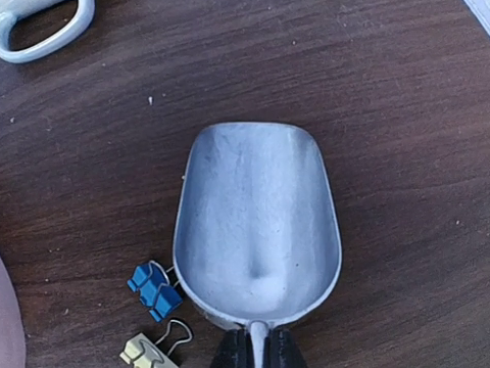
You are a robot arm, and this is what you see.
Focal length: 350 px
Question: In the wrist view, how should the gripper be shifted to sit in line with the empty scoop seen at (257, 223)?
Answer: Lining up the fingers on the empty scoop seen at (257, 223) means moving them 0.0 cm to the left and 1.2 cm up.

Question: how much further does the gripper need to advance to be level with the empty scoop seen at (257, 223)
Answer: In the gripper's forward direction, the gap from the tips to the empty scoop seen at (257, 223) measures 4.7 cm.

